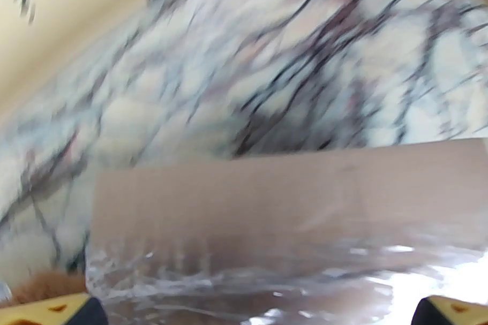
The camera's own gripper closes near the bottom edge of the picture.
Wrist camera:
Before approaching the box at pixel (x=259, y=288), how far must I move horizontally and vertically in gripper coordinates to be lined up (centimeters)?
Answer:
1 centimetre to the right and 4 centimetres down
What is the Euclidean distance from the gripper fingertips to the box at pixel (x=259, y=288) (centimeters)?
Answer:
6 centimetres
